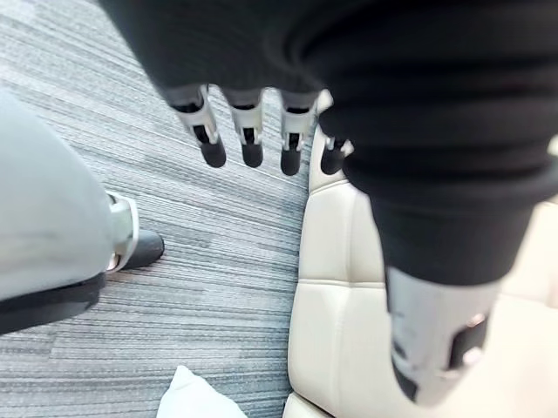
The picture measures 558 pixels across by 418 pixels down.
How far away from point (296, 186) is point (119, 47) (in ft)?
1.496

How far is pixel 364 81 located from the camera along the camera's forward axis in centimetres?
4.4

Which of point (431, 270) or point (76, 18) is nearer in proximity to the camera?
point (431, 270)

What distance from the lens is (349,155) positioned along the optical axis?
0.194 feet

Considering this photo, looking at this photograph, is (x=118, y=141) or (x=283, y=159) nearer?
(x=283, y=159)

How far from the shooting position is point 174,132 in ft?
1.738

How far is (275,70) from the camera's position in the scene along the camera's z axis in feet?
0.204

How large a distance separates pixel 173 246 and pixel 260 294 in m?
0.209

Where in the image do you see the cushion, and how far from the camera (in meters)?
[187, 397], 0.429 meters

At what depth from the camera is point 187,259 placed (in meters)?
0.508

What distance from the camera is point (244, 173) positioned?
23.55 inches

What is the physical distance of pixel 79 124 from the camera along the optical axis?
1.478 feet

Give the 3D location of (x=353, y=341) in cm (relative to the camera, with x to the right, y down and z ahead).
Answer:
(9.8, 18.0, 37.8)

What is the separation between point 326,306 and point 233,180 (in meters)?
0.326

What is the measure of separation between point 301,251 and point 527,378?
384 mm

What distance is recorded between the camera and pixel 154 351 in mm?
458

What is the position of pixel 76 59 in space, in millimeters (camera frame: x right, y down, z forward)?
(-369, -277, 461)
